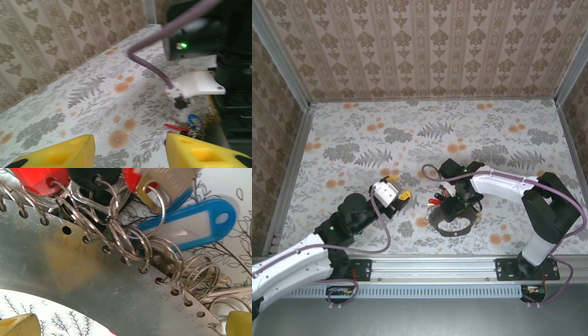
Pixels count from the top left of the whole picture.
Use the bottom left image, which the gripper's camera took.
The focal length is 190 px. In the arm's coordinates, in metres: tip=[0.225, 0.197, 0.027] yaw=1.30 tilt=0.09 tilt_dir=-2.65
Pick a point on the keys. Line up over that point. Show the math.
Keys: at (187, 227)
Where the gripper would land: (134, 308)
Gap right in the image ≈ 0.026 m
Gap up in the image ≈ 0.044 m
Image right, in the arm's axes = (cos(yaw), sin(yaw)) = (cos(1.30), sin(1.30)) = (0.267, 0.964)
Image up, in the arm's axes = (-sin(yaw), cos(yaw)) = (-0.964, 0.267)
Move = gap right × image right + gap up × image up = 0.026 × (0.267, 0.964) + 0.044 × (-0.964, 0.267) = (-0.035, 0.037) m
New position = tip + move = (0.225, 0.197) + (-0.035, 0.037) = (0.190, 0.234) m
Length of the move = √((-0.035)² + 0.037²) = 0.051 m
Already lined up (within 0.02 m)? 0.051 ≥ 0.02, so no
